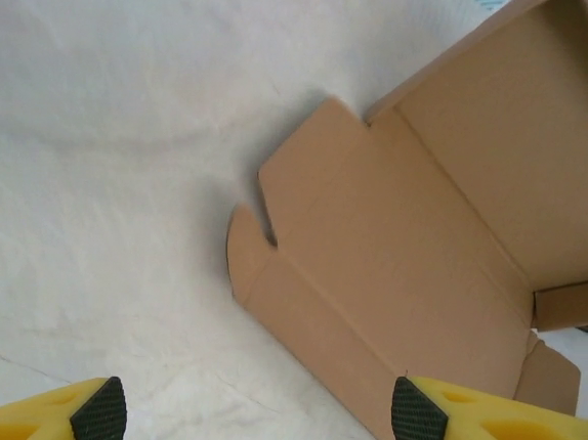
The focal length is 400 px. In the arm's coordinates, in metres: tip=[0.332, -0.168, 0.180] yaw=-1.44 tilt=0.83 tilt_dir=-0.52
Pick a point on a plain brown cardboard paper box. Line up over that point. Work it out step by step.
Plain brown cardboard paper box: pixel (422, 222)
Going straight down, the gripper lands at: (97, 352)
Offset right in the picture ≈ 0.270 m
Offset up in the picture ≈ 0.104 m
Picture right, in the arm's axes = (cos(yaw), sin(yaw)) = (cos(-1.44), sin(-1.44)) = (0.130, -0.991)
Picture up, in the arm's axes = (-sin(yaw), cos(yaw)) = (0.991, 0.130)
Move = offset right × picture right + offset up × picture up = 0.270 × (0.130, -0.991) + 0.104 × (0.991, 0.130) = (0.138, -0.254) m
Target = tip + move = (0.332, -0.168) + (0.138, -0.254) = (0.470, -0.422) m
Distance to move = √(0.138² + (-0.254)²) = 0.289 m
Lined up already (within 0.02 m)? 0.289 ≥ 0.02, so no
